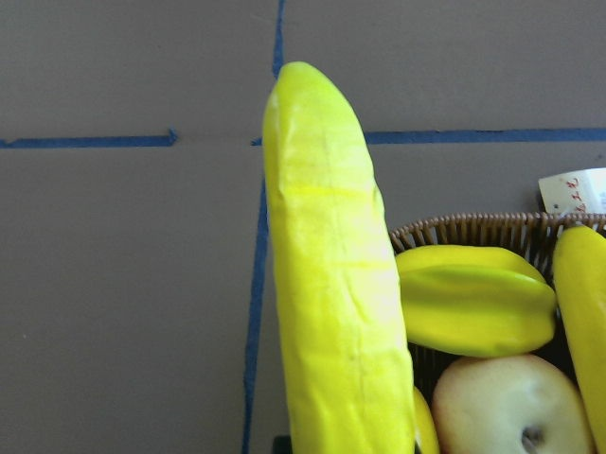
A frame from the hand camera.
The point at <556, 195> has a depth from the camera of 0.30 m.
The range offset of the point at <450, 107> beyond the point at <341, 196> is 0.22 m.
The range from the camera to the point at <163, 224> is 0.37 m.
The depth of the point at <19, 401> is 0.37 m.
